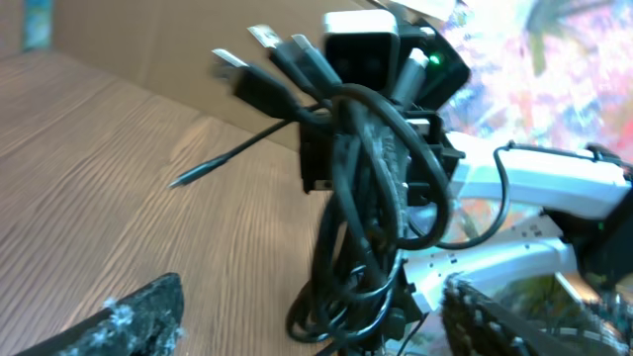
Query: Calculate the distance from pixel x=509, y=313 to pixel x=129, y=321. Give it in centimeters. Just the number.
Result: 8
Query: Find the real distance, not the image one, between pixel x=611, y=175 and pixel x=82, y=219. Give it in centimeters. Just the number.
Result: 66
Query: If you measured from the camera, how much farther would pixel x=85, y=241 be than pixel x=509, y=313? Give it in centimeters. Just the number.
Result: 37
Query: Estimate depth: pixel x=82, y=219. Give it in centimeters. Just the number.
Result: 47
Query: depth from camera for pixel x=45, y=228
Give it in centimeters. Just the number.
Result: 43
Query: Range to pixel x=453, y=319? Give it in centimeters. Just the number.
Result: 9
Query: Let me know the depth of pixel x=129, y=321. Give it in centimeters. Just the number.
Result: 7
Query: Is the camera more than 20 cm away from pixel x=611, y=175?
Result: yes
